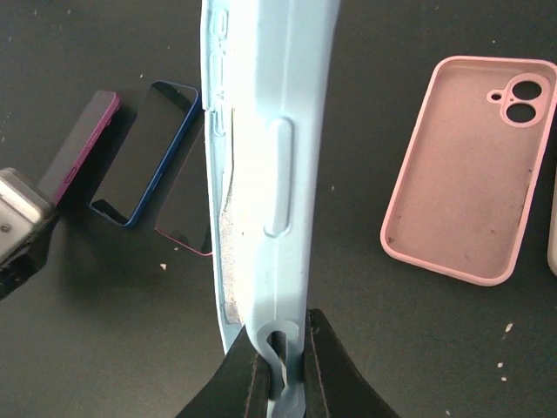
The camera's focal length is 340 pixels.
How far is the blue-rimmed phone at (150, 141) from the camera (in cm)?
32.7
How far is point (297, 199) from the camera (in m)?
0.056
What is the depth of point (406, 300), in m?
0.212
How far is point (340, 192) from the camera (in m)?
0.250
